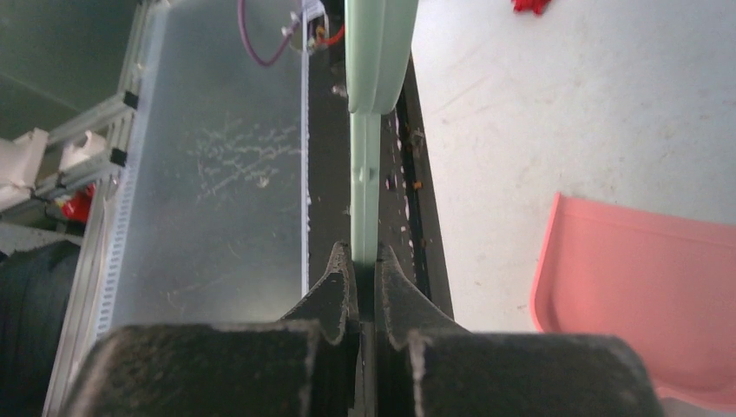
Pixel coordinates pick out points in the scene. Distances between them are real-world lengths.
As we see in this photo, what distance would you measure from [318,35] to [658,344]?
502 millimetres

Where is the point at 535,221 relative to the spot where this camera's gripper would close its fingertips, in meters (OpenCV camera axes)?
(0.142, -0.006, 0.169)

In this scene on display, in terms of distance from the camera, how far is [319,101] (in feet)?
1.555

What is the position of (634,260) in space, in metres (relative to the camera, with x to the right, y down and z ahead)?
(0.196, 0.038, 0.276)

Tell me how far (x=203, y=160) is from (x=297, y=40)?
0.722 ft

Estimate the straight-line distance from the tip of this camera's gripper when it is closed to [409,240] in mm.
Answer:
218

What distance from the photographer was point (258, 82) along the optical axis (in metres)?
0.544

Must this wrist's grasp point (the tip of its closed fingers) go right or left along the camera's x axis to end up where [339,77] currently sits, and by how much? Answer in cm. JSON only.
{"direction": "left", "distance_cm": 3.8}

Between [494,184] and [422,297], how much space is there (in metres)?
0.273

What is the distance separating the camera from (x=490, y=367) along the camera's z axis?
3.2 centimetres

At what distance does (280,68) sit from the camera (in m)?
0.531

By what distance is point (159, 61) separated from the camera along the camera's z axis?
0.706 meters

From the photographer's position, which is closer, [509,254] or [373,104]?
[373,104]

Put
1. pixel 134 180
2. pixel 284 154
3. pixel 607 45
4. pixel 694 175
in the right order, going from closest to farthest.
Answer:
pixel 694 175
pixel 607 45
pixel 284 154
pixel 134 180

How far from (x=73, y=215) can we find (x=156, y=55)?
4.483ft

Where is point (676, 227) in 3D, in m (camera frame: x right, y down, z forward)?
(0.224, 0.013, 0.272)

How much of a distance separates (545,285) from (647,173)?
11.9cm

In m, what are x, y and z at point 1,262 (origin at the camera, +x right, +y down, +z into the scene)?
(-0.712, 0.104, 0.714)

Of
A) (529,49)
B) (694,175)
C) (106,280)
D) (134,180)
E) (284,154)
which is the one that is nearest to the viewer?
(694,175)

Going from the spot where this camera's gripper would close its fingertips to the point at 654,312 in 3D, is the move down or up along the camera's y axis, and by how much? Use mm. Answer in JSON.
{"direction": "down", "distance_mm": 56}

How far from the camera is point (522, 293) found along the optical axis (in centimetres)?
30.6

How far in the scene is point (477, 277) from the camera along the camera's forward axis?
0.326 meters

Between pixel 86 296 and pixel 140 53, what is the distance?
487 mm

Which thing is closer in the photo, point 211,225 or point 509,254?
point 509,254

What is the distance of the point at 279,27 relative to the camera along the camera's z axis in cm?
56.4

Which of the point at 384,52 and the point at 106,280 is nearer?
the point at 384,52

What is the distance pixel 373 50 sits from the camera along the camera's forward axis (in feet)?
0.304
